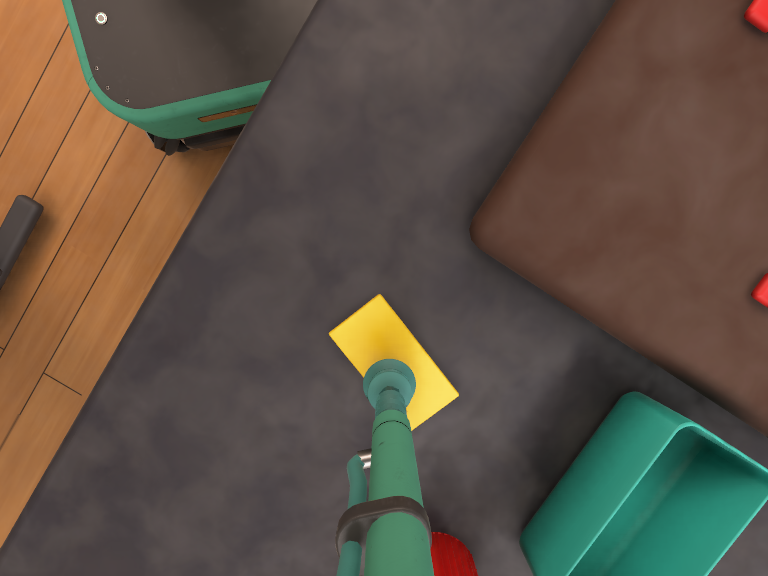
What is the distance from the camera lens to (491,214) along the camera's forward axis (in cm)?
21.3

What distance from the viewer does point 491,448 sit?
255 mm

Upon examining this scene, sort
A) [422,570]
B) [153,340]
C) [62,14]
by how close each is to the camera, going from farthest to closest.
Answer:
[62,14] → [153,340] → [422,570]

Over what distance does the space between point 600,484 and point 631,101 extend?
229 mm

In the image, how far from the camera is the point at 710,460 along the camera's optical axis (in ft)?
0.788

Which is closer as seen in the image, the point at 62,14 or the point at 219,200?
the point at 219,200

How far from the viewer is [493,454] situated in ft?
0.837

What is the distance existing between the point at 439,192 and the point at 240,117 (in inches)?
26.40

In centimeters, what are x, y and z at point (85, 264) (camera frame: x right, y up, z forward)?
(-79.9, 6.3, 96.2)

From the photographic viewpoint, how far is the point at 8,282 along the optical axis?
96.7cm

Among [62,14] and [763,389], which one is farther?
[62,14]

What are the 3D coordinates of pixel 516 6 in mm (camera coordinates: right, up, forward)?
(83, 177, 226)

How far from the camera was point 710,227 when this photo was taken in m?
0.211

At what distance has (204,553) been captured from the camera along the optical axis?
263mm

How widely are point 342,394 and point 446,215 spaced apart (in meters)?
0.142

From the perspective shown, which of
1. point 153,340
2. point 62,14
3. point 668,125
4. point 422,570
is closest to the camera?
point 422,570

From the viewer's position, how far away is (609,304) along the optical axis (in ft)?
0.710

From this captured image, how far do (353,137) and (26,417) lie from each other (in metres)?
1.328

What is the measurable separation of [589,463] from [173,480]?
289mm

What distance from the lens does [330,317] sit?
24.6cm

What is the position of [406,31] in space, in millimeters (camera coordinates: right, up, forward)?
(14, 162, 227)

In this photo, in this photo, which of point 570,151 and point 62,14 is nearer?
point 570,151

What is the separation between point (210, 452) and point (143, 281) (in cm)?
89.3
